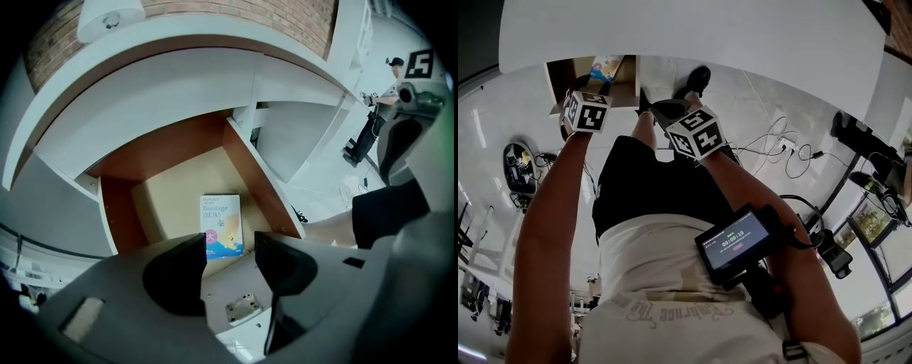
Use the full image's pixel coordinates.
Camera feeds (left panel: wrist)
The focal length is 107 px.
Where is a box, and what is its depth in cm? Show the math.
Location: (220, 224)
Edge pixels: (199, 228), (241, 224)
Apparent size = sqrt((241 - 199)^2 + (228 - 224)^2) = 42 px
True size: about 8.7 cm
Distance from the camera = focal length * true size / apparent size = 107 * 8.7 / 42 = 22.2 cm
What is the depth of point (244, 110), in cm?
16.6
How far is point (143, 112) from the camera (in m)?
0.087
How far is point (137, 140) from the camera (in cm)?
13.3
